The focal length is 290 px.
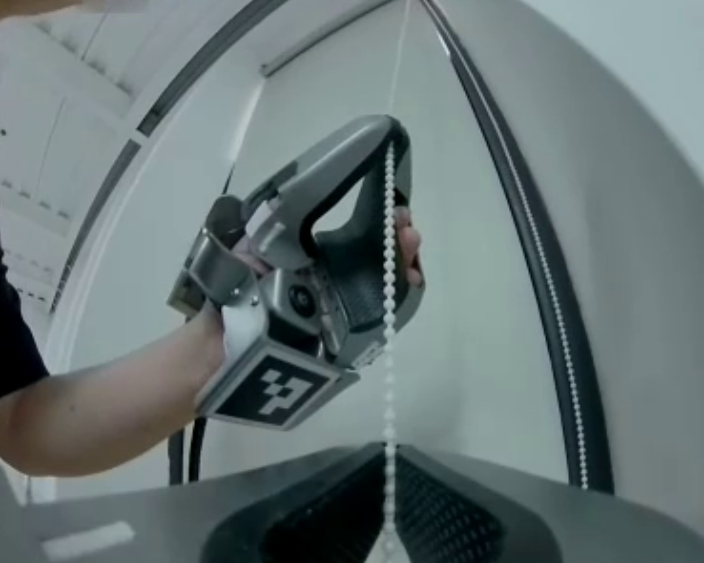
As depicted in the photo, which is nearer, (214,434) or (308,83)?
(214,434)

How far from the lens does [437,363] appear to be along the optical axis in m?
0.31

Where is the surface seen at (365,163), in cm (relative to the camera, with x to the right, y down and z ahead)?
(0.6, -6.5, 15.5)

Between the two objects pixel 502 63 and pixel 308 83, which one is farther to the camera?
pixel 308 83

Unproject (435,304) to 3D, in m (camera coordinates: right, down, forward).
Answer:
(0.100, 0.027, 0.334)

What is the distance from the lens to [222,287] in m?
0.16

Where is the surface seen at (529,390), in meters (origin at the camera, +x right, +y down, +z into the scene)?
(0.174, 0.107, 0.239)

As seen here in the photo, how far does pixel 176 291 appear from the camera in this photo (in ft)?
0.66

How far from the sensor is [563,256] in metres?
0.26

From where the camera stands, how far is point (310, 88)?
0.83 metres

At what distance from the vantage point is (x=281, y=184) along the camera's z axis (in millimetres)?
161

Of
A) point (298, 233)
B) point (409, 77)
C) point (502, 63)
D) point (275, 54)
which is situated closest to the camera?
point (298, 233)

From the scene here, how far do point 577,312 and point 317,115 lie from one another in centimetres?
73.6

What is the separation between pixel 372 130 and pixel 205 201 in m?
0.80

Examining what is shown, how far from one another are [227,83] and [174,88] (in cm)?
74.6

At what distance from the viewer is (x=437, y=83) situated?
19.83 inches

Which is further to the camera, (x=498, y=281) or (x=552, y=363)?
(x=498, y=281)

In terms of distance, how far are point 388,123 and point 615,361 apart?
0.915 ft

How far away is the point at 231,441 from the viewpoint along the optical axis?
1.505ft

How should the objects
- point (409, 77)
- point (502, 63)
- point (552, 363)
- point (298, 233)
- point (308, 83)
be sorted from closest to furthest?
point (298, 233) < point (552, 363) < point (502, 63) < point (409, 77) < point (308, 83)

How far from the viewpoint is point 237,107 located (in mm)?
983

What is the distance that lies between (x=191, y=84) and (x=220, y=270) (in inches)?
70.67

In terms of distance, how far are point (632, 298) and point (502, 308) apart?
5.38 inches
